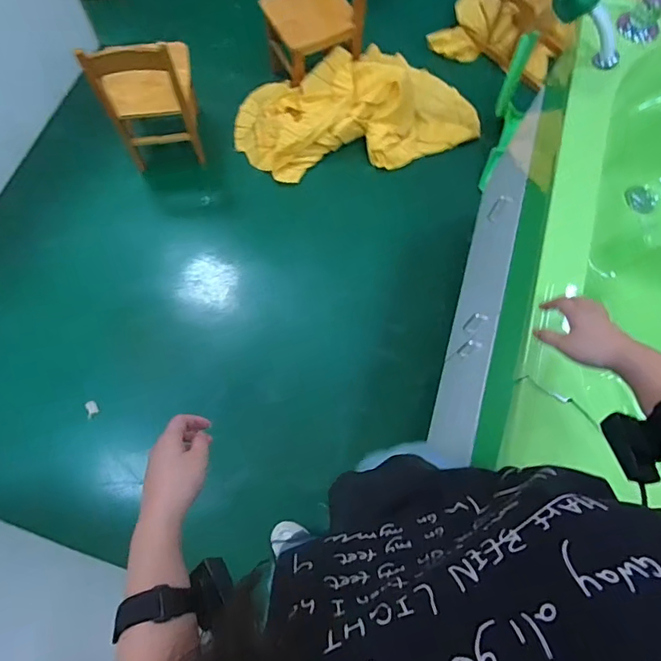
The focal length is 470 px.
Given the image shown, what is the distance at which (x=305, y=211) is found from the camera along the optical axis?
1785 millimetres

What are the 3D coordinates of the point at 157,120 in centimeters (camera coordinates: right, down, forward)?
(-60.7, -73.7, 163.6)

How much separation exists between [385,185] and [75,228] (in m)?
1.411

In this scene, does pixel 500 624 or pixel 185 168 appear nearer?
pixel 500 624

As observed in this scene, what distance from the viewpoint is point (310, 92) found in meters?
1.729

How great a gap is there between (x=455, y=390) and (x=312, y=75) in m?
1.259

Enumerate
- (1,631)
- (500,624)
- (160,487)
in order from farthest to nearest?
(1,631) → (160,487) → (500,624)

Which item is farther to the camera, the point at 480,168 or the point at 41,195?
the point at 41,195

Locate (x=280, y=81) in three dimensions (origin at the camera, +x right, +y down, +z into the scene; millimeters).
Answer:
(-196, -982, 1838)

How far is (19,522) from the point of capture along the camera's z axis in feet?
5.127

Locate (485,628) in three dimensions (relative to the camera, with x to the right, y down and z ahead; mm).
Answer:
(65, 125, 196)

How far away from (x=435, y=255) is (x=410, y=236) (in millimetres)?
133

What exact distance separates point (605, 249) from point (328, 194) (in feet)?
3.462

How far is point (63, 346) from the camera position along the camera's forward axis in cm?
195.3

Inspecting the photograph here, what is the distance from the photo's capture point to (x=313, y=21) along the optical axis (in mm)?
1591

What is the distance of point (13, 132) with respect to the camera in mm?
1869

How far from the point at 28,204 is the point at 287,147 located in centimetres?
115.9

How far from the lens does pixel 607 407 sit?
2.203 ft

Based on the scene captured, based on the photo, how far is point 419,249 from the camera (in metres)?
1.686

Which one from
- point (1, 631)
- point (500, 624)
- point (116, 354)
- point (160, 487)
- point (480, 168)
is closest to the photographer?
point (500, 624)

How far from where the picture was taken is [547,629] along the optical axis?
0.185m

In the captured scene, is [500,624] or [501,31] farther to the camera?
[501,31]

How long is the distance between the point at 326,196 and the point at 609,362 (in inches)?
56.61
